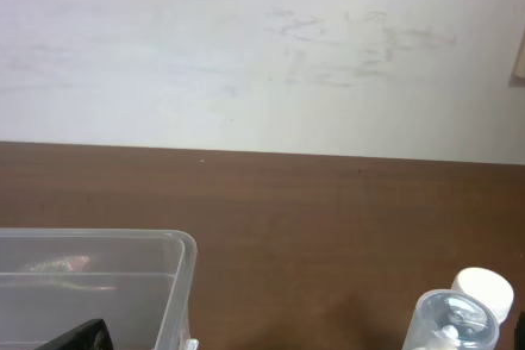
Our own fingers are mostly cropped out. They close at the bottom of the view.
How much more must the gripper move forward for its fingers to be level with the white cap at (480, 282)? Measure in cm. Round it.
Roughly 10 cm.

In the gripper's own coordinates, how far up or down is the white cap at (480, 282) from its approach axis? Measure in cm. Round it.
You'd move 6 cm down.

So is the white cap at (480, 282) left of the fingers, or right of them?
Easy: right.

